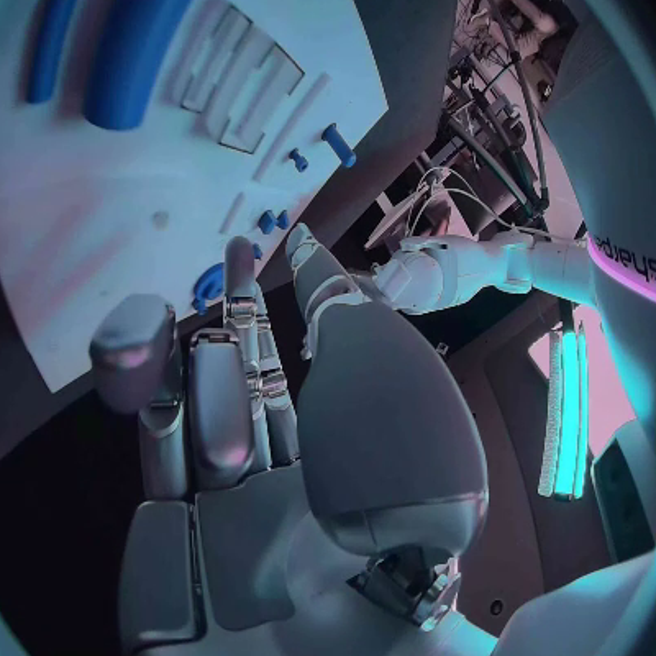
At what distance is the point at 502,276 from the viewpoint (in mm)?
413

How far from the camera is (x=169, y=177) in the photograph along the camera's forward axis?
125 millimetres

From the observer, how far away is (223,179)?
17.5 centimetres

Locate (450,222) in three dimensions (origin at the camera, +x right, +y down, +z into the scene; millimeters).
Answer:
(1086, -744, 1717)

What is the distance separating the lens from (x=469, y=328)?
2.97 meters

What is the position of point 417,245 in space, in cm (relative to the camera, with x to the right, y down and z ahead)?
(15.9, -11.7, 36.5)

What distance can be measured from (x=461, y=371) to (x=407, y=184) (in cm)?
220.2

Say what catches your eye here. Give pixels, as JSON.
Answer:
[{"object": "cylinders", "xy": [135, 41]}]

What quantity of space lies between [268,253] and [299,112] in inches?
9.88

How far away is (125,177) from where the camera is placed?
0.305 feet

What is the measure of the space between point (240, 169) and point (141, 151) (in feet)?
0.33

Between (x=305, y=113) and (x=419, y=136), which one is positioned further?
(x=419, y=136)

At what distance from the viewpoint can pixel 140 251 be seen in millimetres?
148

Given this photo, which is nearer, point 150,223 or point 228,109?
point 228,109

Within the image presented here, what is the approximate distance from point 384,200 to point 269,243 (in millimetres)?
1408

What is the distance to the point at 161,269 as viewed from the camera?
0.626ft

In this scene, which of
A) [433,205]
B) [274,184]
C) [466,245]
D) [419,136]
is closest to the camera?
[274,184]

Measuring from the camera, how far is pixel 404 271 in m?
0.35
